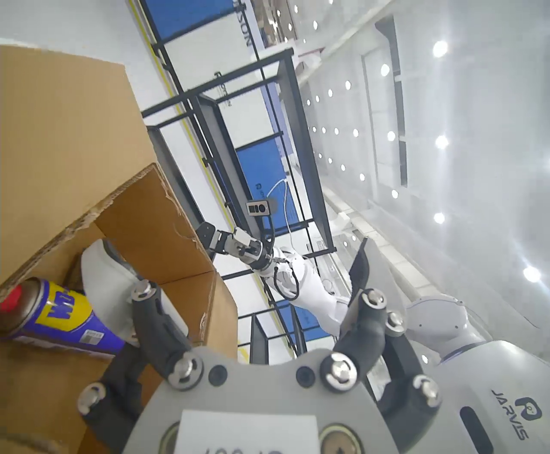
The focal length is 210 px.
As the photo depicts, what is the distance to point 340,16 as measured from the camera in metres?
3.949

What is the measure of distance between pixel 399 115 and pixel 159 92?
4.689 meters

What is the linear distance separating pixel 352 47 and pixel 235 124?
417.1 cm

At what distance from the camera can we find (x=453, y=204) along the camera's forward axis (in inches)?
156.20

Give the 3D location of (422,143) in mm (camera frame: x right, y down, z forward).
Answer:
(3284, -1794, 4070)

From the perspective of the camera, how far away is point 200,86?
66.0 centimetres

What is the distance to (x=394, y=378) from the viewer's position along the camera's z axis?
2.84 inches

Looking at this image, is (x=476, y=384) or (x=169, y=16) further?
(x=169, y=16)

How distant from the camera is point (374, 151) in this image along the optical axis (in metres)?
5.209

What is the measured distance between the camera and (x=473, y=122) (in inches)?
124.46

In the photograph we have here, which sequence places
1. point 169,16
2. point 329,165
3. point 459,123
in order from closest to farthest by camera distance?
point 169,16 < point 459,123 < point 329,165

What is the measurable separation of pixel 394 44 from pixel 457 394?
5.659 m

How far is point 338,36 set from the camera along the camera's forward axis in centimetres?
419.0

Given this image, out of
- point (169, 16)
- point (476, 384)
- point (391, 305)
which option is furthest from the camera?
point (169, 16)

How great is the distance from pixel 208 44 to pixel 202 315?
304.6 centimetres

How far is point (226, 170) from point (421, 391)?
82.6 cm

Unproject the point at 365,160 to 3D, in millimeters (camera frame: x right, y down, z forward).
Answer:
(2814, -1919, 5534)

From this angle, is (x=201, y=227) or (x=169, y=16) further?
(x=169, y=16)

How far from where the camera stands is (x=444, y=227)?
4.293 meters

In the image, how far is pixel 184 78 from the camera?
2430mm

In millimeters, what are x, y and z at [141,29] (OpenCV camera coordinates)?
(-1349, -2230, 2089)

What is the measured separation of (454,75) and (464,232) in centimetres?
291.5

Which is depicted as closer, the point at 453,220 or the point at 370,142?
the point at 453,220
